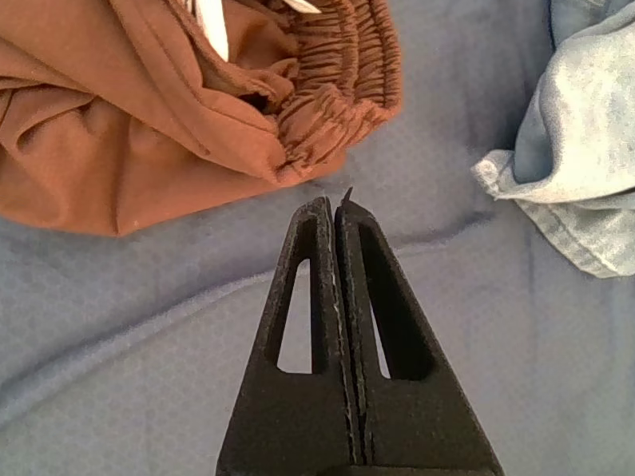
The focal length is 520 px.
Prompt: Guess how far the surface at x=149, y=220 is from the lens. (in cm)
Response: approx. 27 centimetres

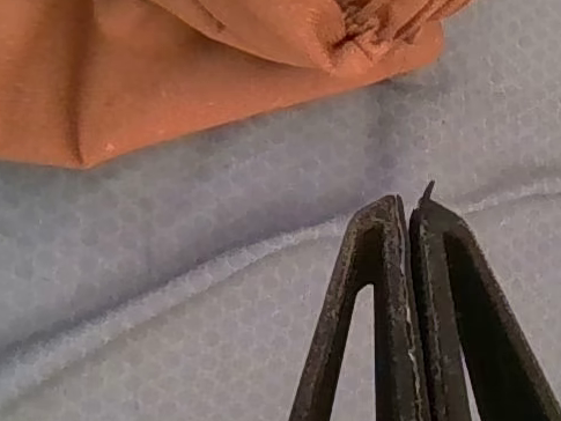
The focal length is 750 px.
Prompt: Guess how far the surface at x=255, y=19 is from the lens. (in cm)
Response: approx. 21 centimetres

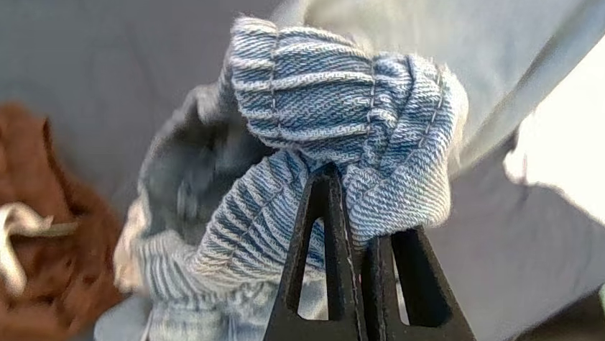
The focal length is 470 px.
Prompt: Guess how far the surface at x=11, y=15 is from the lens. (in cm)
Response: approx. 60 centimetres

